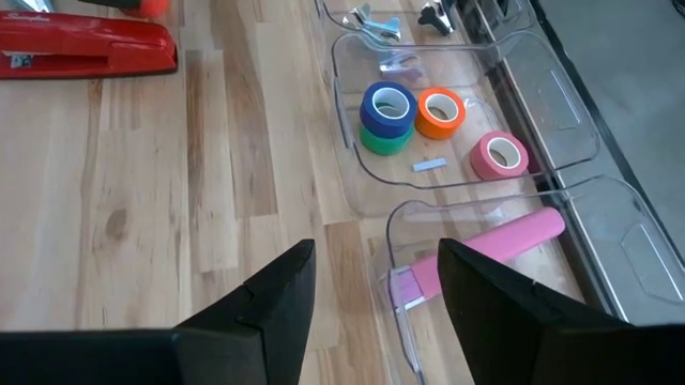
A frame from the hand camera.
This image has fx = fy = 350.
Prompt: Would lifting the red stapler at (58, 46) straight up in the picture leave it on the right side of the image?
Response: no

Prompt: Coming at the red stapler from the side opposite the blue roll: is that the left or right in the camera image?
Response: left

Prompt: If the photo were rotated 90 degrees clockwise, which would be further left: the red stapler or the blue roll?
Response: the blue roll

